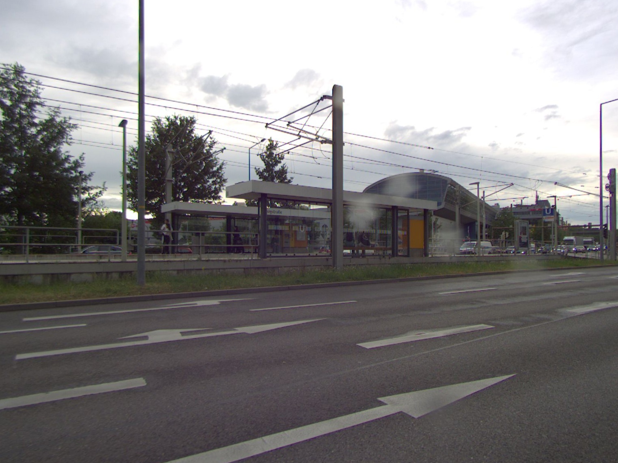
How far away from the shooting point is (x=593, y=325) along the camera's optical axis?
7312 mm

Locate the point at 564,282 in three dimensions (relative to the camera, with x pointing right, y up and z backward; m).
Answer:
(8.85, -1.71, -14.31)

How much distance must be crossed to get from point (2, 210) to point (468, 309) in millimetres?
34617

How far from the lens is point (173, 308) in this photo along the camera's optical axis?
820 cm

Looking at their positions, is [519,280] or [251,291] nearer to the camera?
[251,291]

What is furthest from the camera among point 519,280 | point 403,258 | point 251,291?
point 403,258

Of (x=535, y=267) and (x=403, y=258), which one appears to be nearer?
(x=403, y=258)

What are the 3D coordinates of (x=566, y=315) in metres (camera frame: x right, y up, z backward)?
(5.12, -1.62, -8.23)

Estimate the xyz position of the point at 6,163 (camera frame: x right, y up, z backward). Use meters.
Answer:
(-22.21, 4.79, -28.34)

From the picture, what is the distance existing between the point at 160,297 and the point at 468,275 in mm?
11984

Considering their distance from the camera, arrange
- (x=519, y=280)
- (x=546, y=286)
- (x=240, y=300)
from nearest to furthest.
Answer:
(x=240, y=300), (x=546, y=286), (x=519, y=280)

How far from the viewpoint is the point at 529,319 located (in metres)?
7.70

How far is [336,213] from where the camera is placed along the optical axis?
612 inches

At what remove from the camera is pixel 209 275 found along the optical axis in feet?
39.6

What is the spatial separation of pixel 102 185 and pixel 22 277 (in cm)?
2286

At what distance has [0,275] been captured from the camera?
31.4 feet

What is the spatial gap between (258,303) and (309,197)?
8376mm

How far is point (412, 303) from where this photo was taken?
9.33 metres

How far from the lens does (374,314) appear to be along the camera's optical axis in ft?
26.4

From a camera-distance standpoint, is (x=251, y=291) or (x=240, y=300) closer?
(x=240, y=300)

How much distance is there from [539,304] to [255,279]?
7.31 m

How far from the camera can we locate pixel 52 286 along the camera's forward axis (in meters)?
9.22

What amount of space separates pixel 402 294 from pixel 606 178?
3250cm
